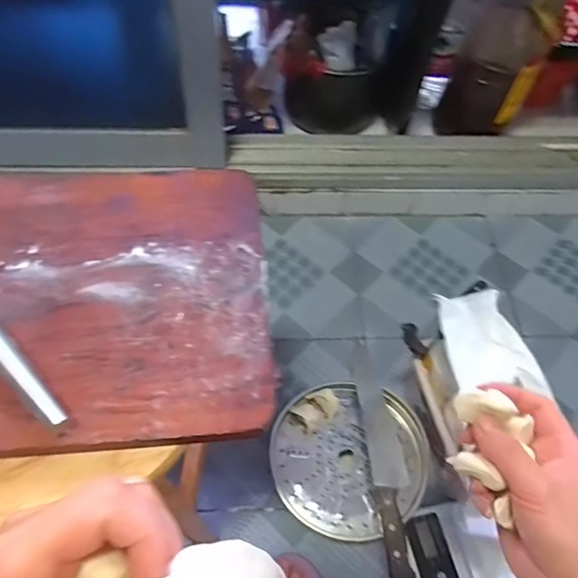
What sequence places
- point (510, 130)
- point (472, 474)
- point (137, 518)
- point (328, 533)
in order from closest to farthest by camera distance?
point (137, 518), point (472, 474), point (328, 533), point (510, 130)

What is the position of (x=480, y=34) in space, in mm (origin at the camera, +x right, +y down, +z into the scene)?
(357, -472, 945)

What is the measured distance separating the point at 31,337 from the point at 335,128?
0.839m

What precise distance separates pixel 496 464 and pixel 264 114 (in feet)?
2.889

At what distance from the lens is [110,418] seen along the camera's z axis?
31.5 centimetres

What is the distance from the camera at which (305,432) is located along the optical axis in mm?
690

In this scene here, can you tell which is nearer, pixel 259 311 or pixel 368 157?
pixel 259 311

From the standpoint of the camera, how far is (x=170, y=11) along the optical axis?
2.304ft

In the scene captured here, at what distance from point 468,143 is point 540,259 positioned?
27.3 centimetres

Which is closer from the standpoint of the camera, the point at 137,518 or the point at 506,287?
the point at 137,518

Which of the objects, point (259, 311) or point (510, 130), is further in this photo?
point (510, 130)

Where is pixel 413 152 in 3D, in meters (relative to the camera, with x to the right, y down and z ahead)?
(0.244, -0.264, 0.964)

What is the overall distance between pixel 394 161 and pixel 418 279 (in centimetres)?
24.0

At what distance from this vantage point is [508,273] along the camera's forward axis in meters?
0.942

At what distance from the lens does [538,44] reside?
84.8cm

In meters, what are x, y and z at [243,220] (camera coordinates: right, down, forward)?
(-0.042, -0.061, 0.433)

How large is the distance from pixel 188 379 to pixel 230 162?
69.3 cm

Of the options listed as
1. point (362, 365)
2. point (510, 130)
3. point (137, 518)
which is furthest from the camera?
point (510, 130)

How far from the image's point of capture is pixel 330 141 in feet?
3.258

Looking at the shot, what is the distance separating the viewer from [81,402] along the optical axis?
319 mm

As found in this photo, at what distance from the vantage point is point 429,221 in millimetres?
1011

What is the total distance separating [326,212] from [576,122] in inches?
21.88

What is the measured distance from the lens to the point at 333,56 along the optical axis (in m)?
0.884
